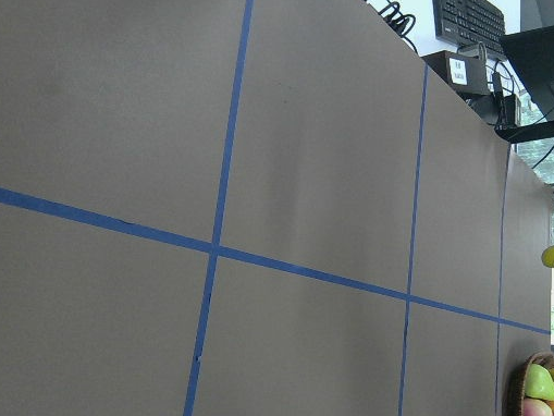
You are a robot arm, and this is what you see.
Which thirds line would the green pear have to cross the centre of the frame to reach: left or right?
left
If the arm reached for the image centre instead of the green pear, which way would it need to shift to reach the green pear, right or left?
right
